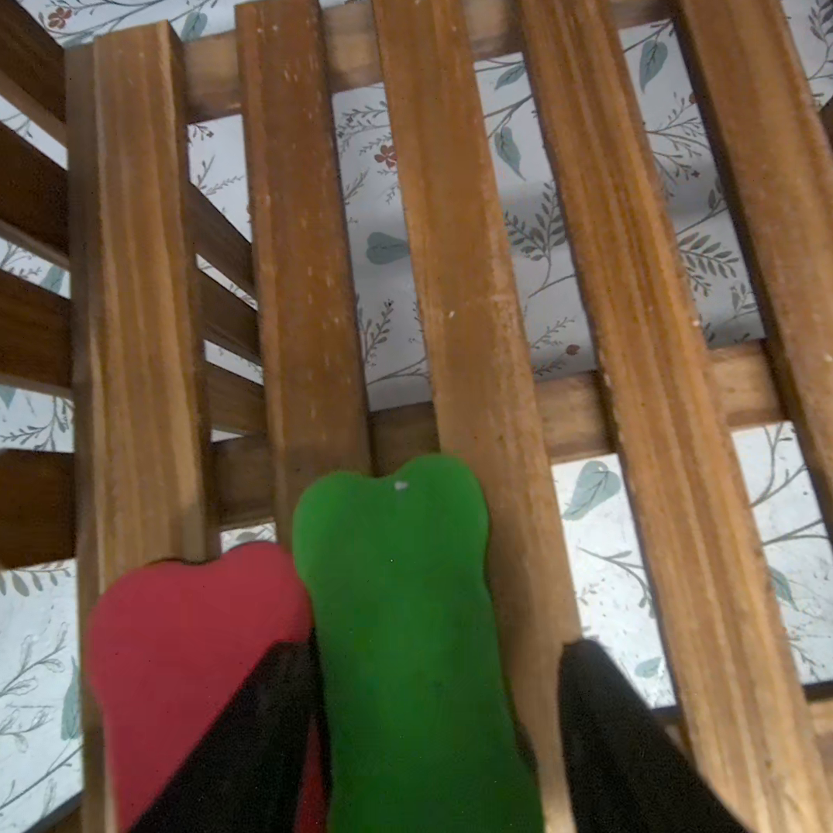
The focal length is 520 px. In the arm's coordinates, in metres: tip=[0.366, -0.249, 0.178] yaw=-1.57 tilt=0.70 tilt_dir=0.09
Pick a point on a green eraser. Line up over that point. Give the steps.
Green eraser: pixel (393, 591)
Spot straight below the gripper: (428, 667)
Gap right in the picture ~ -0.006 m
Gap up in the picture ~ 0.013 m
Picture right, in the arm's axes = (cos(yaw), sin(yaw)) = (cos(-1.57), sin(-1.57)) = (0.001, -1.000)
Picture up, in the arm's axes = (-sin(yaw), cos(yaw)) = (1.000, 0.001)
Move = gap right * picture right + gap up * picture up = -0.006 * (0.001, -1.000) + 0.013 * (1.000, 0.001) = (0.013, 0.006) m
Target = tip + move = (0.366, -0.249) + (0.013, 0.006) = (0.379, -0.243) m
Distance to move = sqrt(0.013**2 + 0.006**2) = 0.014 m
Already lined up (within 0.02 m)? 0.014 < 0.02, so yes
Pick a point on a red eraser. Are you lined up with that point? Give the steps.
Red eraser: pixel (184, 631)
Spot straight below the gripper: (428, 667)
Gap right in the picture ~ -0.045 m
Gap up in the picture ~ 0.006 m
Picture right, in the arm's axes = (cos(yaw), sin(yaw)) = (cos(-1.57), sin(-1.57)) = (0.001, -1.000)
Picture up, in the arm's axes = (-sin(yaw), cos(yaw)) = (1.000, 0.001)
Move = gap right * picture right + gap up * picture up = -0.045 * (0.001, -1.000) + 0.006 * (1.000, 0.001) = (0.006, 0.045) m
Target = tip + move = (0.366, -0.249) + (0.006, 0.045) = (0.372, -0.204) m
Distance to move = sqrt(0.006**2 + 0.045**2) = 0.045 m
Lined up (within 0.02 m)? 0.045 >= 0.02, so no
